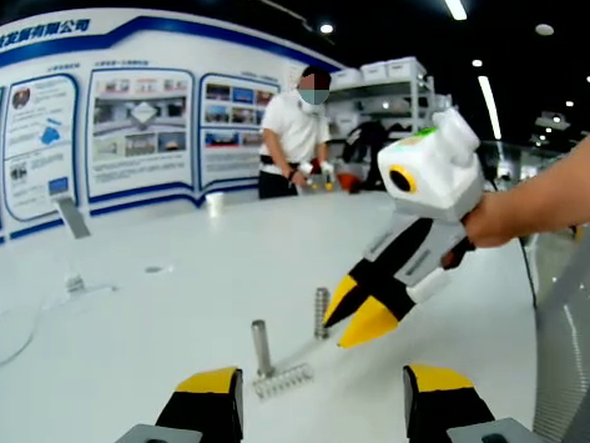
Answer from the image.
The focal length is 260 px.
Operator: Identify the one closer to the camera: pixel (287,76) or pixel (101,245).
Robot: pixel (101,245)
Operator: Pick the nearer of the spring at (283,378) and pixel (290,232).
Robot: the spring at (283,378)
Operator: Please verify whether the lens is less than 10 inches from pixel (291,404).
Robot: yes
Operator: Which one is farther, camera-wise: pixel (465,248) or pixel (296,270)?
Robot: pixel (296,270)
